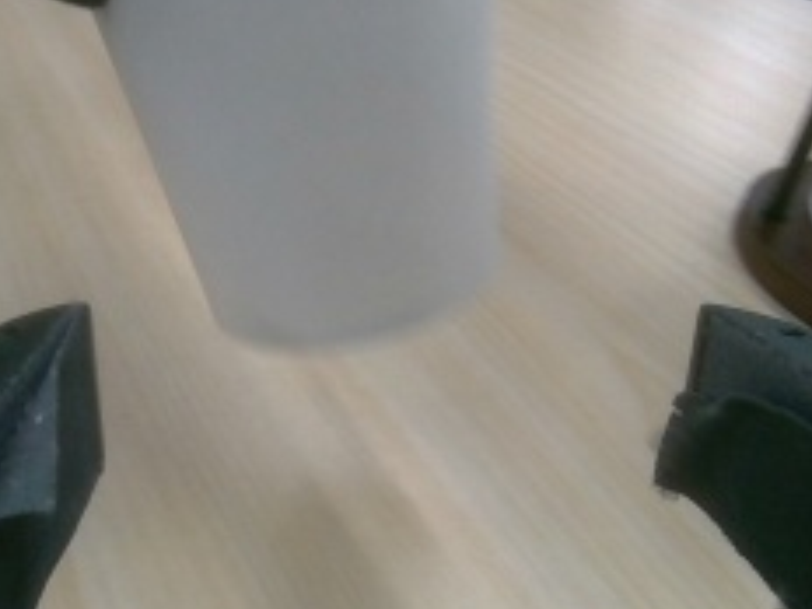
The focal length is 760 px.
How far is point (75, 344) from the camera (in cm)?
8.7
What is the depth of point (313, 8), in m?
0.096
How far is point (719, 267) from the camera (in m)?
0.243
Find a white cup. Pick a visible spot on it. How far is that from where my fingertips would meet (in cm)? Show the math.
Where the fingertips would meet: at (381, 335), depth ≈ 11.2 cm
White cup: at (306, 99), depth ≈ 10.2 cm
Forward = object depth - fingertip depth = 10.2 - 11.2 = -1.0 cm
Right of the fingertips ≈ -1.1 cm
Down from the fingertips ≈ -3.2 cm
Total distance = √(forward² + right² + down²) = √((-1.0)² + (-1.1)² + (-3.2)²) = 3.5 cm
